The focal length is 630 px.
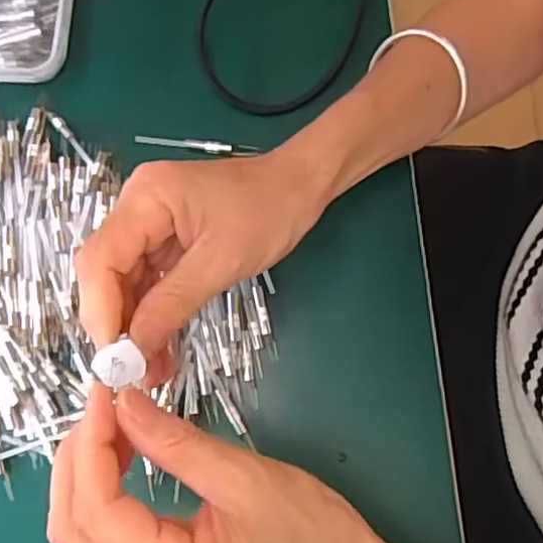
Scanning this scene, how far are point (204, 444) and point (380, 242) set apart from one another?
0.588 ft

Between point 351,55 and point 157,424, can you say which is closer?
point 157,424

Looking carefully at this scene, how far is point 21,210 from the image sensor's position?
14.24 inches

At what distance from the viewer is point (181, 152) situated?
390 millimetres

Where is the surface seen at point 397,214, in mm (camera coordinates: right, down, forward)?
(73, -33, 366)

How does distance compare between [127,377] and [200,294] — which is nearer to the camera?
[127,377]

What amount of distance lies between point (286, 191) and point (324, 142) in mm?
37

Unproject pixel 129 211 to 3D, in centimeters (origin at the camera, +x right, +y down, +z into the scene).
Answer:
(-5.7, -2.4, 25.7)

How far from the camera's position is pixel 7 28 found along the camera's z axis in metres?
0.381

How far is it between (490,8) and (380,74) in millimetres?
78

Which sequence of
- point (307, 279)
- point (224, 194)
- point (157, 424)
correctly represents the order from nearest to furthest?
1. point (157, 424)
2. point (224, 194)
3. point (307, 279)

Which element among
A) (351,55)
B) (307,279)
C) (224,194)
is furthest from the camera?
(351,55)

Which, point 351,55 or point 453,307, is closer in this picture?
point 351,55

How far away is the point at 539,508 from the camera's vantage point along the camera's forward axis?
1.463ft

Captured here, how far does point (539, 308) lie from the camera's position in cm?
44.3

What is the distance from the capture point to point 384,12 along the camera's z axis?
410 mm

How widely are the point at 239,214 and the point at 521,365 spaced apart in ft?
0.853

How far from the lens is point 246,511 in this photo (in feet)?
0.743

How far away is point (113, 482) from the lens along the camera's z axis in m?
0.216

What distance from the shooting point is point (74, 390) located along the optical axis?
353 millimetres

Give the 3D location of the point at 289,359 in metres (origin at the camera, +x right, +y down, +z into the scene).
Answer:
(0.010, 0.050, 0.355)

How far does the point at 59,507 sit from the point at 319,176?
6.94 inches

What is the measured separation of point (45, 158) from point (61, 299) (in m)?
0.089
